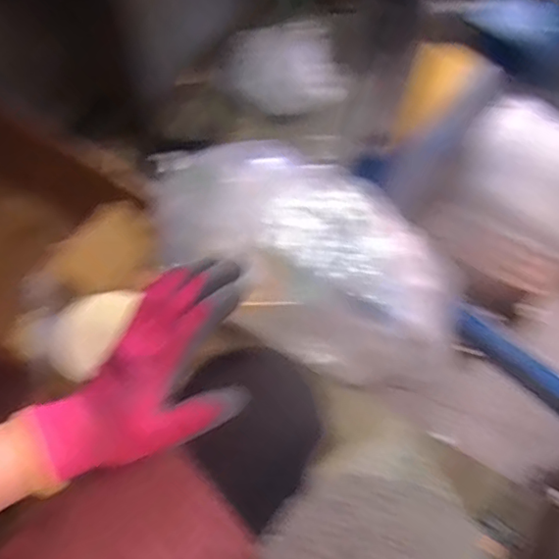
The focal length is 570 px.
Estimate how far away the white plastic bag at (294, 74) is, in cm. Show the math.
Endpoints: (224, 78), (350, 78)
True span: about 26.5 cm
Span in the image = 350 - 224 = 126 px
Distance from the camera = focal length * true span / span in the image = 570 * 26.5 / 126 = 119.9 cm
